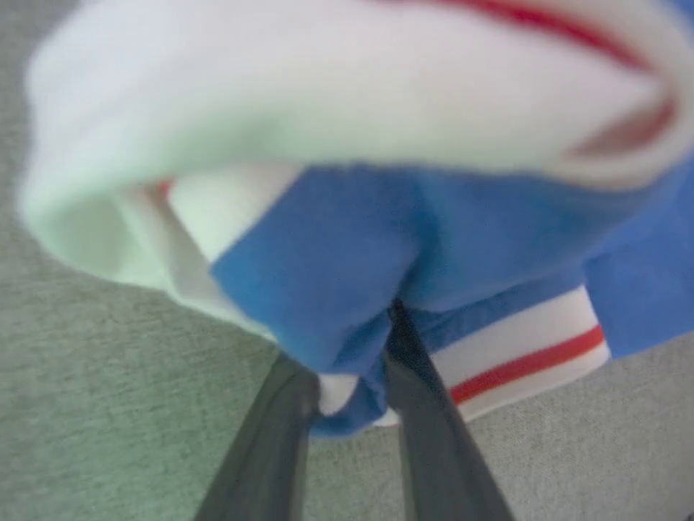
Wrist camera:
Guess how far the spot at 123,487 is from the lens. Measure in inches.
I'd say 3.4in.
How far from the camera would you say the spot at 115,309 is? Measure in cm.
About 8.1cm from the camera.
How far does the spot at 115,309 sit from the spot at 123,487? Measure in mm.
Roughly 43mm.
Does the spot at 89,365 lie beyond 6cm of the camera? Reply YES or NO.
YES
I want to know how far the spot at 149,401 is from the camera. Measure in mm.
I'd say 85mm.
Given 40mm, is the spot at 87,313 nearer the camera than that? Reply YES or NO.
NO
